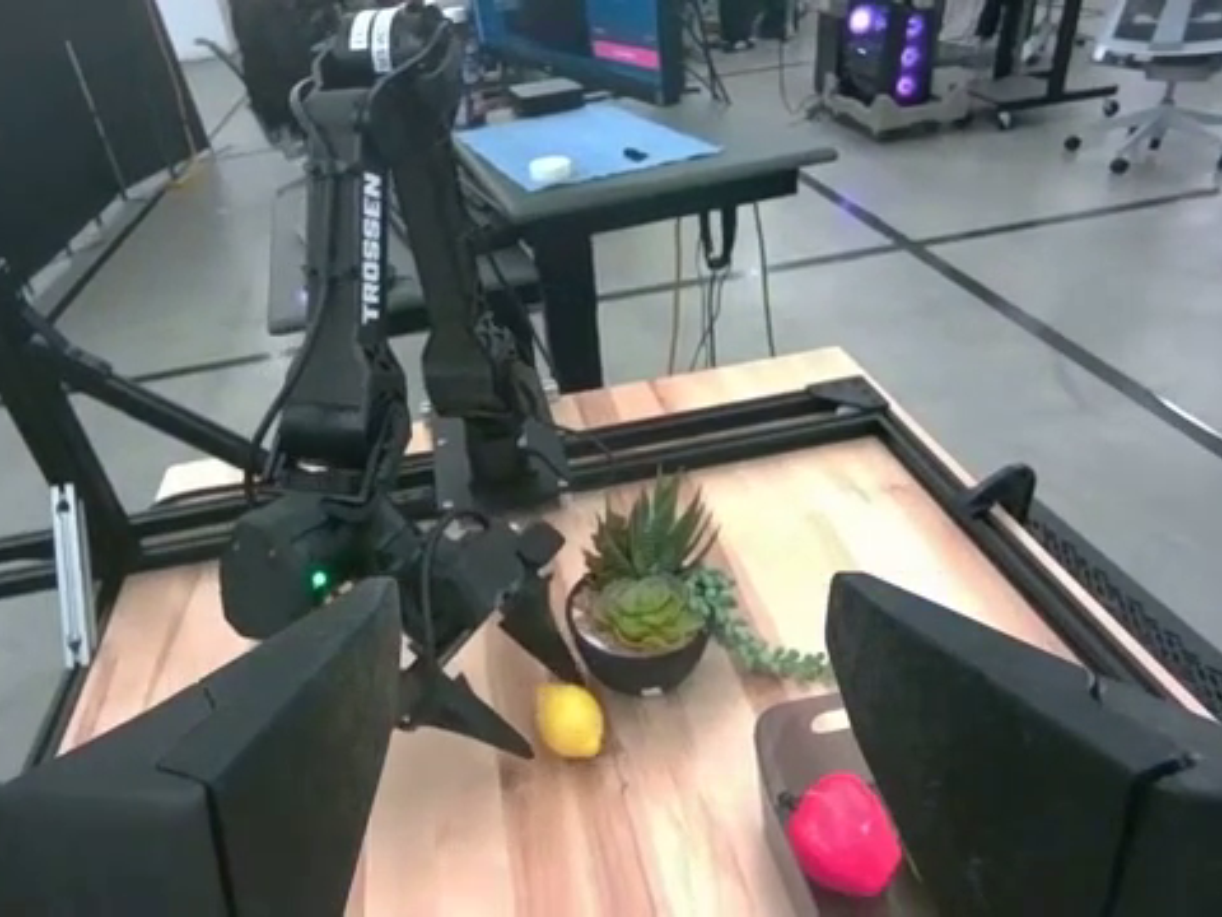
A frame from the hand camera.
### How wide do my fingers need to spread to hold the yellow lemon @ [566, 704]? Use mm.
Looks like 41 mm.

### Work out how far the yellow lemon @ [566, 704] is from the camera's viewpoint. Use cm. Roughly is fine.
It's about 53 cm away.

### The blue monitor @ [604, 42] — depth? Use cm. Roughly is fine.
Roughly 99 cm from the viewpoint.

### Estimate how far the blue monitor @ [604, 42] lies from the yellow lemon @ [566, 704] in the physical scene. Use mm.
The distance is about 805 mm.

